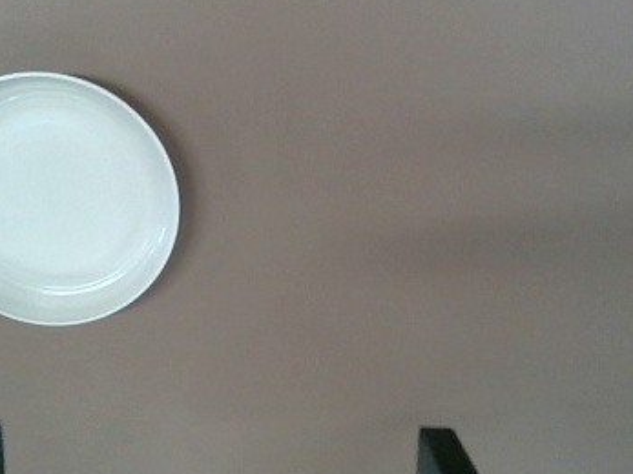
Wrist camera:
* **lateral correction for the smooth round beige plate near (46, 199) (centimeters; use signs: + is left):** 15.4
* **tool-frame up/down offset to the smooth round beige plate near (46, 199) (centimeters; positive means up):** 0.4
